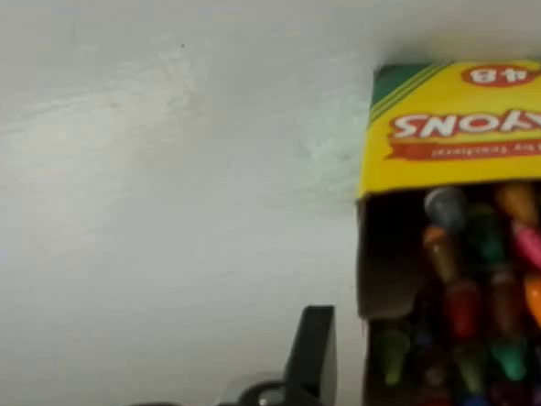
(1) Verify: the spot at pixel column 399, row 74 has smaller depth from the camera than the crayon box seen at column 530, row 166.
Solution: Nope
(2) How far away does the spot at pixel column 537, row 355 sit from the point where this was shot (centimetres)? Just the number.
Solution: 13.3
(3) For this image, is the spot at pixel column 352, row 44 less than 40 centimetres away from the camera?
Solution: Yep
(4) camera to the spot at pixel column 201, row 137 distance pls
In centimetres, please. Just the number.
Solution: 24.0
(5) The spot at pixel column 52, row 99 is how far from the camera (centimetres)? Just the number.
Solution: 24.3
